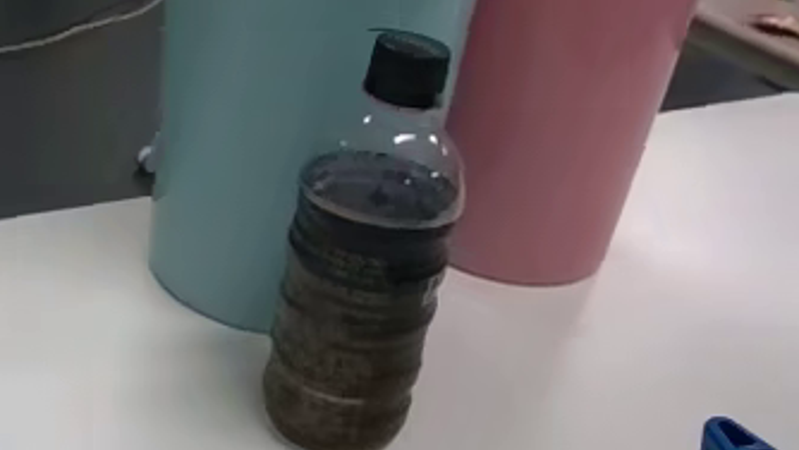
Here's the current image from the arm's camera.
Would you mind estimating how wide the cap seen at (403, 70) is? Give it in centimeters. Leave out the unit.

2.9

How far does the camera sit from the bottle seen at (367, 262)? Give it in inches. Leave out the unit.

14.5

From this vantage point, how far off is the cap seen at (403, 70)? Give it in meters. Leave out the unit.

0.353

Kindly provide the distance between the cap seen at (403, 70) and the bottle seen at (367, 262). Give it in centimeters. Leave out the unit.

7.6

